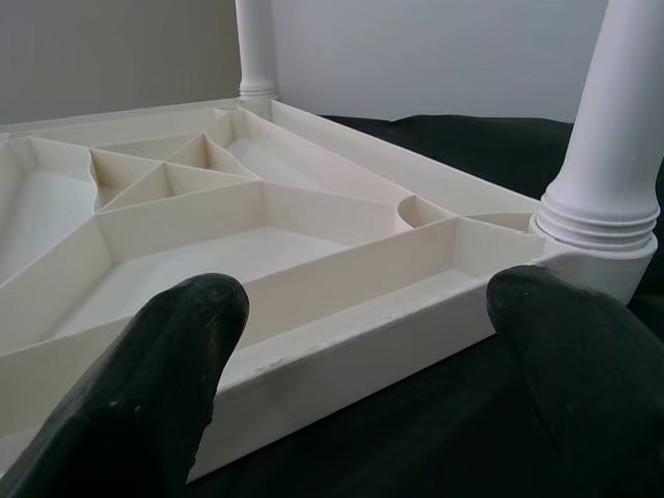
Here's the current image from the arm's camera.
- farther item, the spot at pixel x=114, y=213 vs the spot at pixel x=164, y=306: the spot at pixel x=114, y=213
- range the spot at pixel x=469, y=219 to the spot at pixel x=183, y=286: 15.5 cm
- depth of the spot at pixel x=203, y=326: 7.7 cm
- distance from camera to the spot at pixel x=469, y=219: 20.3 cm
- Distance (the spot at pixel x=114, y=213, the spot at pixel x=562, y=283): 20.8 cm
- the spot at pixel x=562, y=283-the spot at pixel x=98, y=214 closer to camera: the spot at pixel x=562, y=283
